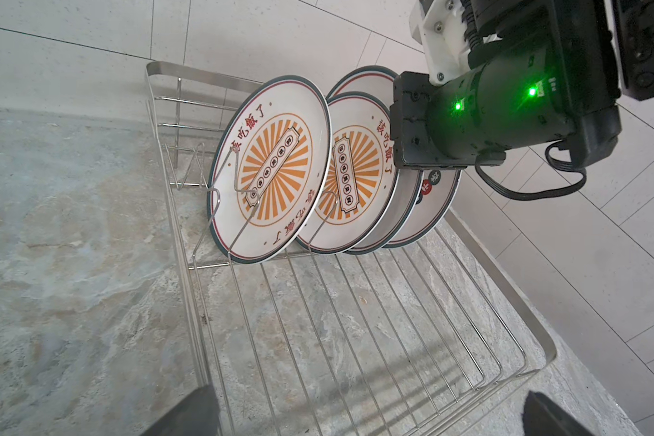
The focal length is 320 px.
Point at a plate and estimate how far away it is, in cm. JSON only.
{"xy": [274, 143], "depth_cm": 33.9}
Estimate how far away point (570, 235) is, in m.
0.60
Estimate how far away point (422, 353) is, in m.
0.39
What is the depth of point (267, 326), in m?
0.32
